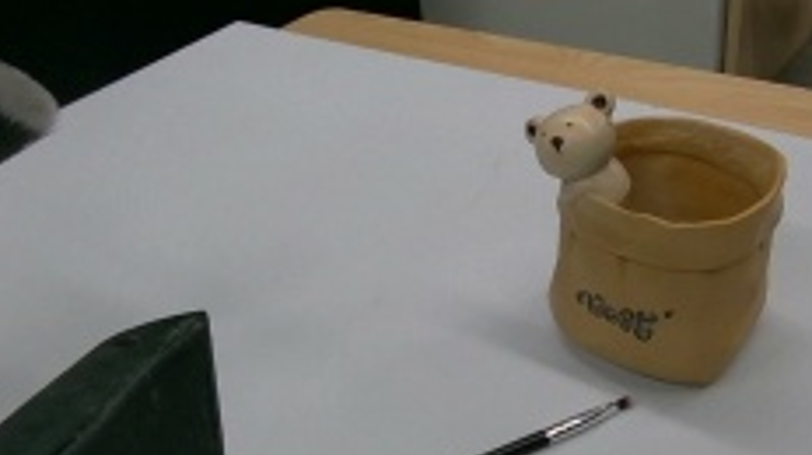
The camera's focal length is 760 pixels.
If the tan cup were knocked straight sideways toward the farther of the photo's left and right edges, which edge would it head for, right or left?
left
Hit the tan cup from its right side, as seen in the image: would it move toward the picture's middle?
yes
